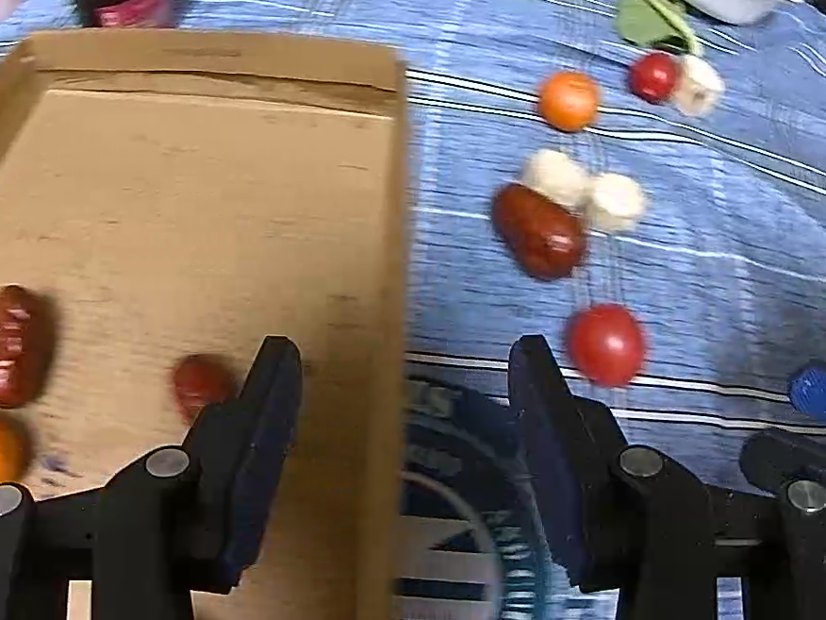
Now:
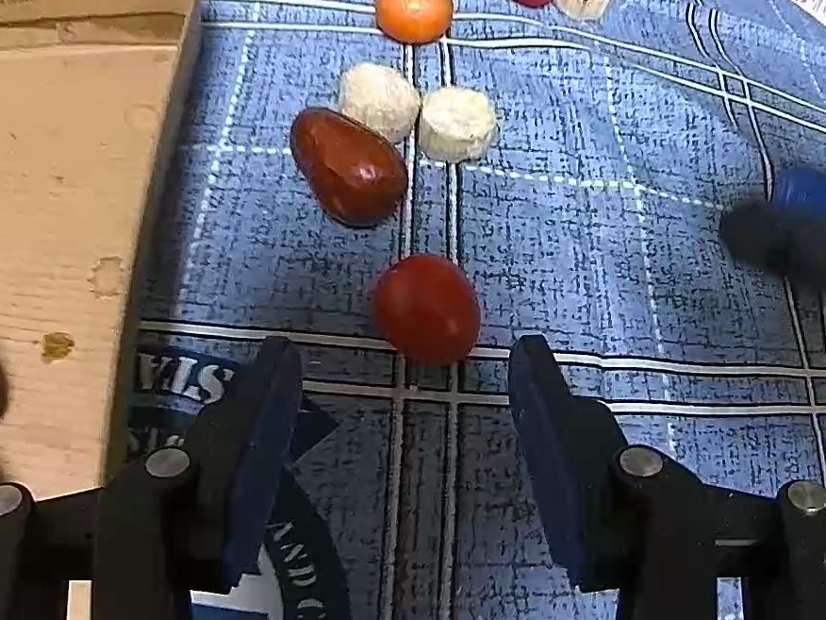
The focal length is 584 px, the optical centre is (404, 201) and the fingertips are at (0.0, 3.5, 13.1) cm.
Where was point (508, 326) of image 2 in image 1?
[656, 360]
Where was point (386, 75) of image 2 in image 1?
[566, 161]
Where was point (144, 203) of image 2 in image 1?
[381, 254]
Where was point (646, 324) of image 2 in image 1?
[750, 363]
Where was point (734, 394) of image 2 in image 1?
[810, 418]
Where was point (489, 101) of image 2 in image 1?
[638, 186]
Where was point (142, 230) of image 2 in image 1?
[382, 277]
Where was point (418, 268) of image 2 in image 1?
[607, 316]
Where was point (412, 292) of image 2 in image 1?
[605, 334]
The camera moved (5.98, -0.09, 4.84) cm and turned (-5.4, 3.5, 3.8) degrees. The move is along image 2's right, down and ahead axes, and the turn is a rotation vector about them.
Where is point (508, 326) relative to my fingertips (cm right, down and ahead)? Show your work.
Same point in image 1: (656, 360)
Lens distortion: too large to triangulate
Depth ≈ 17.7 cm
Right of the camera = (x - centre x) × depth / focal length = (508 - 404) × 17.7 / 584 = 3.2 cm
Down from the camera = (y - centre y) × depth / focal length = (326 - 201) × 17.7 / 584 = 3.8 cm
Offset = (right, down, depth) - fingertips = (3.2, 3.8, 17.7) - (0.0, 3.5, 13.1) = (3.2, 0.3, 4.6) cm
Between the fingers? no
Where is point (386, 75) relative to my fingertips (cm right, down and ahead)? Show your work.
Same point in image 1: (566, 161)
Lens distortion: small
Corrected for the turn = (566, 161) rotated by (5.4, -3.5, -3.8) degrees = (525, 97)
Parallax in x = 525 - 386 = 139 px
Pixels from centre = 525 - 404 = 121 px
Depth = (focal length × move right - pixels from centre × move ahead) / parallax = (584 × 5.98 - 121 × 4.84) / 139 = (3492.32 - 585.64) / 139 = 2906.68 / 139 = 20.9 cm
Right of the camera = (x - centre x) × depth / focal length = (386 - 404) × 20.9 / 584 = -0.6 cm
Down from the camera = (y - centre y) × depth / focal length = (75 - 201) × 20.9 / 584 = -4.5 cm
Offset = (right, down, depth) - fingertips = (-0.6, -4.5, 20.9) - (0.0, 3.5, 13.1) = (-0.6, -8.0, 7.8) cm
Between the fingers? no
